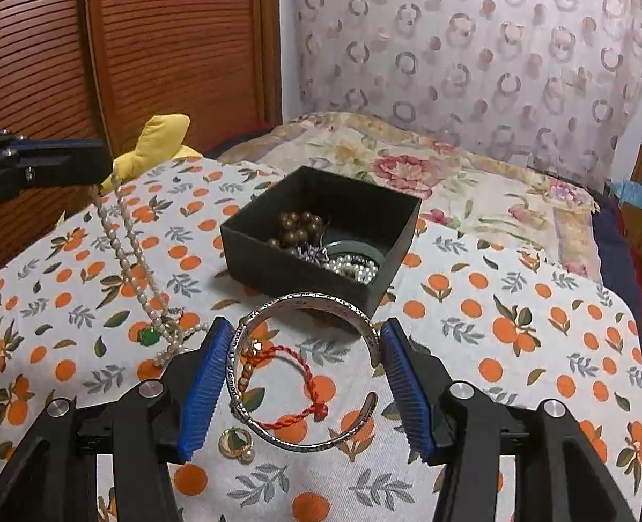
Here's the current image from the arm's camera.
Between the spot at (77, 148) and the spot at (311, 318), the one more in the foreground is the spot at (77, 148).
Going straight from the spot at (77, 148) to the spot at (311, 318) covers 20.1 centimetres.
Of the spot at (281, 10) and the spot at (582, 275), the shallower in depth is the spot at (582, 275).
The spot at (491, 366) has a depth from the camera of 22.1 centimetres.
In this image, the depth of the spot at (541, 218) is roughly 89.3 centimetres.
The spot at (313, 60) has a depth from the camera of 196.5 centimetres.
The spot at (541, 218) lies at a distance from the spot at (582, 275) of about 28.8 centimetres.
